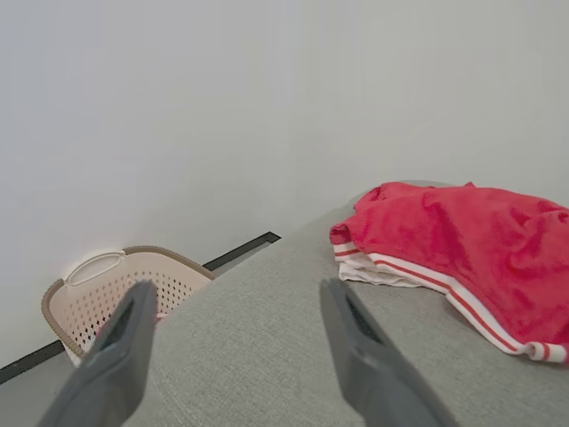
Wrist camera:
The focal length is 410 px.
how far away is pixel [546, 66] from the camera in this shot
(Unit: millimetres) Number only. 613
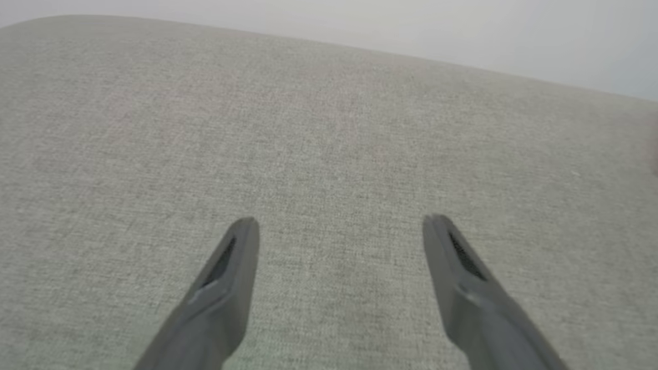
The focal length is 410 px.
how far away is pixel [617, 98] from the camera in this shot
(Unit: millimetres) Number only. 337
